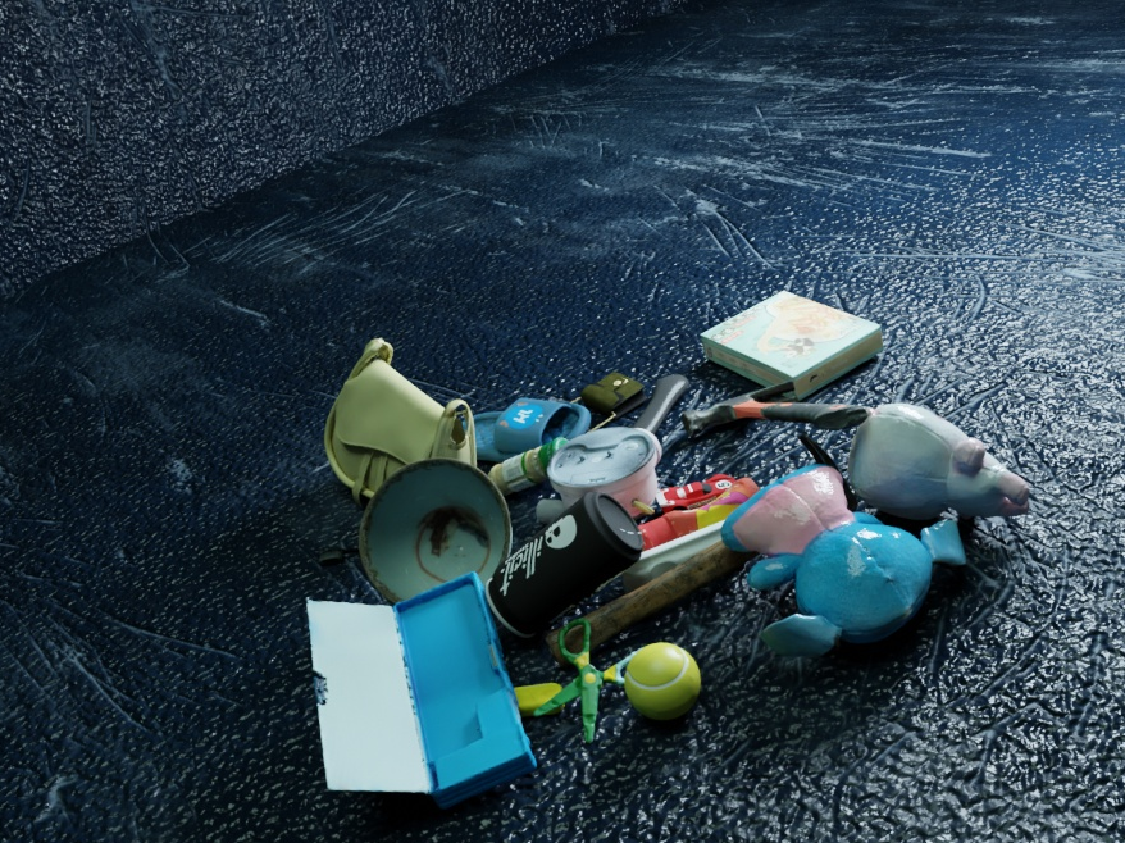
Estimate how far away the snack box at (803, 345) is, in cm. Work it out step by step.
Opposite edges: (702, 333), (882, 345)
True size across the line of sight ~ 22.9 cm
Size in the image = sqrt((882 - 702)**2 + (345 - 333)**2) = 180 px
Focal length ~ 1180 px
Depth = focal length * true size / size in the image = 1180 * 22.9 / 180 = 150.1 cm
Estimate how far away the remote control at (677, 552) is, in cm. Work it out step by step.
Opposite edges: (622, 579), (721, 525)
True size across the line of sight ~ 11.1 cm
Size in the image = sqrt((721 - 622)**2 + (579 - 525)**2) = 113 px
Depth = focal length * true size / size in the image = 1180 * 11.1 / 113 = 115.9 cm
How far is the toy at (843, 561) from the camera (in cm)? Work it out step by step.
Opposite edges: (722, 541), (961, 541)
True size across the line of sight ~ 21.4 cm
Size in the image = 961 - 722 = 239 px
Depth = focal length * true size / size in the image = 1180 * 21.4 / 239 = 105.7 cm
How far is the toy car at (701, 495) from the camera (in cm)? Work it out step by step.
Opposite edges: (656, 502), (736, 480)
True size across the line of sight ~ 8.9 cm
Size in the image = sqrt((736 - 656)**2 + (502 - 480)**2) = 83 px
Depth = focal length * true size / size in the image = 1180 * 8.9 / 83 = 126.5 cm
